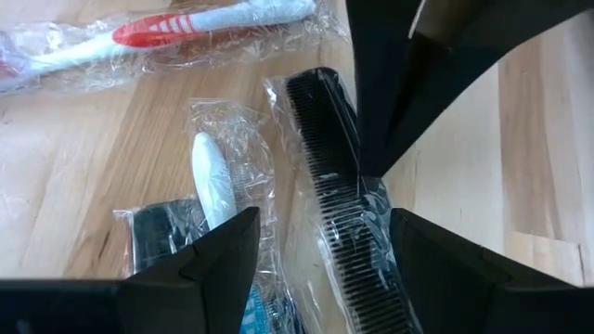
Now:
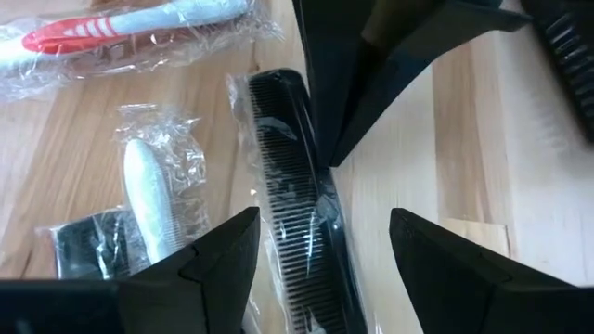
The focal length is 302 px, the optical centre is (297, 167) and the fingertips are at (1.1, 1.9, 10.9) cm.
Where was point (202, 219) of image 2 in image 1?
[270, 215]
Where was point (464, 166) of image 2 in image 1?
[532, 178]
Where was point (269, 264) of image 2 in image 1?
[325, 265]
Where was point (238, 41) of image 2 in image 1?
[305, 40]
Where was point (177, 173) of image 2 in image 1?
[242, 167]
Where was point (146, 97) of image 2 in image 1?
[216, 92]
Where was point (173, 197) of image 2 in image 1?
[237, 190]
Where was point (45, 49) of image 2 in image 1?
[132, 43]
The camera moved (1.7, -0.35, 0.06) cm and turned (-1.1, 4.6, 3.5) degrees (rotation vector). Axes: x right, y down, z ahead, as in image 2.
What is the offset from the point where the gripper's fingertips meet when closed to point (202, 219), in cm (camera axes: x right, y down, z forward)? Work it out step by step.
In image 1: (270, 215)
Lens distortion: small
Corrected for the turn = (270, 215) rotated by (1.1, -4.6, -3.5) degrees = (248, 212)
Parallax in x = 248 - 202 = 46 px
Pixels from centre = 248 - 297 = -49 px
Depth = (focal length * move right - pixels from centre * move ahead) / parallax = (302 * 1.7 - (-49) * 0.06) / 46 = (513.4 - (-2.94)) / 46 = 516.34 / 46 = 11.2 cm
Right of the camera = (x - centre x) * depth / focal length = (202 - 297) * 11.2 / 302 = -3.5 cm
Down from the camera = (y - centre y) * depth / focal length = (219 - 167) * 11.2 / 302 = 1.9 cm
From the fingertips = (right, down, depth) - fingertips = (-3.5, 1.9, 11.2) - (1.1, 1.9, 10.9) = (-4.6, 0.0, 0.3) cm
Between the fingers? maybe
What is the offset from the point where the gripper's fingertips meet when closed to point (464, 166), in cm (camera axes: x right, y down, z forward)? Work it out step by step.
In image 1: (532, 178)
Lens distortion: small
Corrected for the turn = (532, 178) rotated by (1.1, -4.6, -3.5) degrees = (495, 159)
Parallax in x = 495 - 464 = 31 px
Pixels from centre = 495 - 297 = 198 px
Depth = (focal length * move right - pixels from centre * move ahead) / parallax = (302 * 1.7 - 198 * 0.06) / 31 = (513.4 - 11.88) / 31 = 501.52 / 31 = 16.2 cm
Right of the camera = (x - centre x) * depth / focal length = (464 - 297) * 16.2 / 302 = 9.0 cm
Down from the camera = (y - centre y) * depth / focal length = (166 - 167) * 16.2 / 302 = -0.1 cm
From the fingertips = (right, down, depth) - fingertips = (9.0, -0.1, 16.2) - (1.1, 1.9, 10.9) = (7.9, -2.0, 5.3) cm
Between the fingers? no
